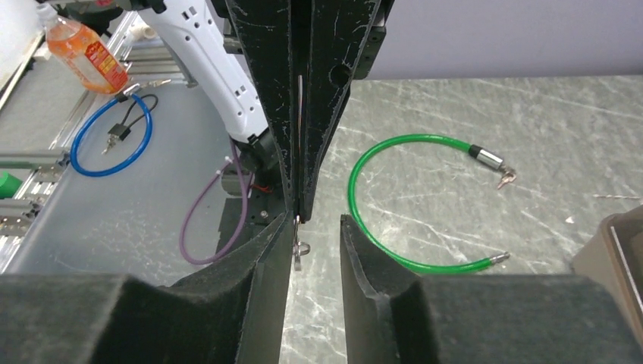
What's the depth of the point at (584, 94) in this frame?
A) 908 mm
B) 636 mm
C) 1296 mm
B
Find the distance between the point at (409, 214) and the camera.
A) 1090 mm
B) 545 mm
C) 4358 mm
D) 2180 mm
B
Is the point at (208, 39) at less than 200 mm from the camera?
A) No
B) Yes
A
Tell me if the point at (618, 201) is farther away than the point at (161, 20).
A) No
B) Yes
B
the point at (55, 302) further than 20 mm from cam
A) Yes
B) No
A
How far back from the lens is the point at (527, 223)?
A) 514 mm
B) 968 mm
A
